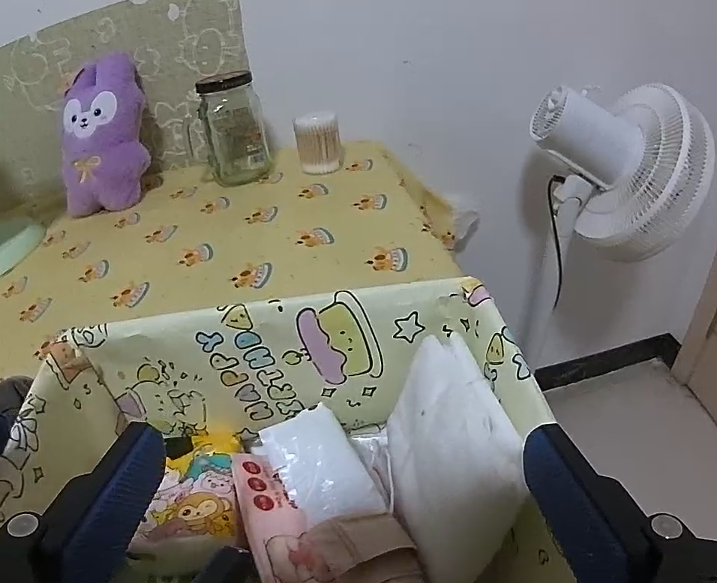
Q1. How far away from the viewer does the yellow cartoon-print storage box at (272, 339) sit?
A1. 19.4 centimeters

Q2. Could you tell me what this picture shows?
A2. A gripper's dark fingers reach over an open, cartoon-printed box of soft packages, beside a covered table with a plush toy, a jar and a tub of cotton swabs, with a fan standing nearby.

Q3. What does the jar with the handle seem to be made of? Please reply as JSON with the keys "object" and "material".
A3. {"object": "jar with handle", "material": "glass"}

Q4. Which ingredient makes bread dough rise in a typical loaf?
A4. Yeast

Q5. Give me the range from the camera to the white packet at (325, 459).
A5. 18.3 centimeters

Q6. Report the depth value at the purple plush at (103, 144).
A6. 51.4 centimeters

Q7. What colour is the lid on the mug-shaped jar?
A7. Dark brown or black

